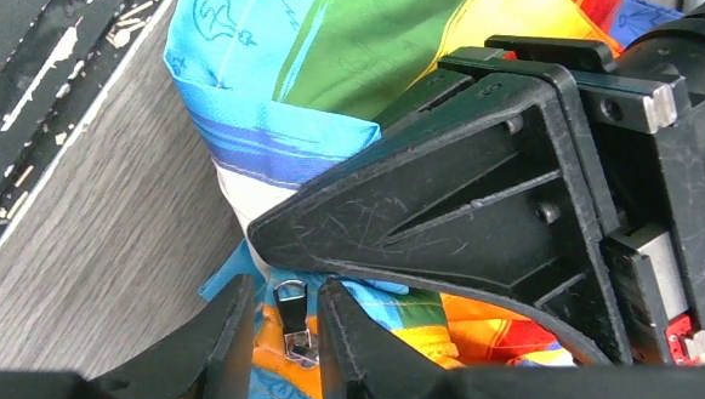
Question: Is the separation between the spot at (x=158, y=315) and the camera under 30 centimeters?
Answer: yes

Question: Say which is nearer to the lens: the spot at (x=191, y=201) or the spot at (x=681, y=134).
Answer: the spot at (x=681, y=134)

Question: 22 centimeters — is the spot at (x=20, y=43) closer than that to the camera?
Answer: yes

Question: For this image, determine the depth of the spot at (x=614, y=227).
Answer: 14.5 centimeters

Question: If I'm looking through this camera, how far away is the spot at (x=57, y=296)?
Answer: 18.5 centimeters

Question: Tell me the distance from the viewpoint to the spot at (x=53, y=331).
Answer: 18.7 centimeters

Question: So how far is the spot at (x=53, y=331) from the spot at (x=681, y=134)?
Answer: 20.7 centimeters

